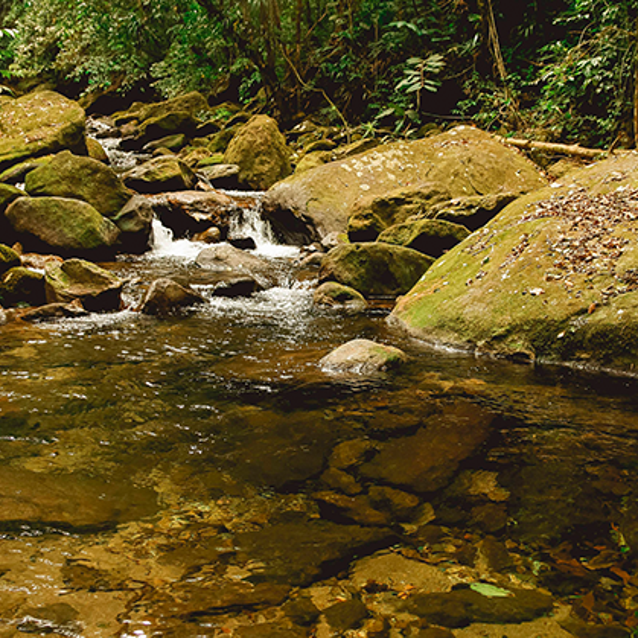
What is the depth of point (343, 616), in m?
2.320
